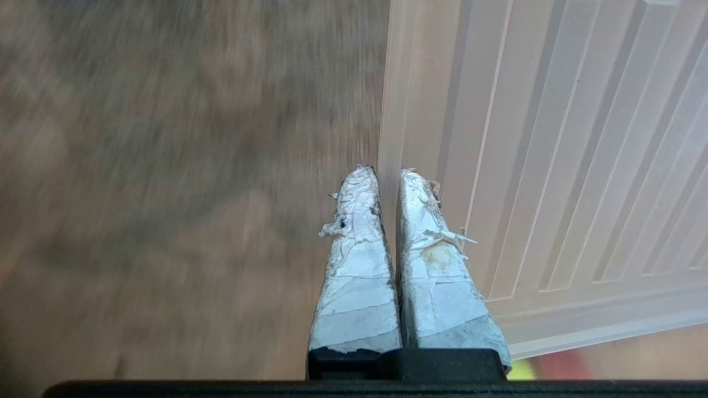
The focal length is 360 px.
Along the viewing direction, how far away is the flat ribbed translucent lid located at 553,166? A rough figure will do.
24 cm
Give me the range from the camera to the spot at 321,104. A rough figure will do.
23 cm
Find the depth of the spot at 98,129. A rough figure will do.
23 cm
Please tell me the depth of the spot at 667,176 as seen from the camera. A rough figure will do.
26 cm
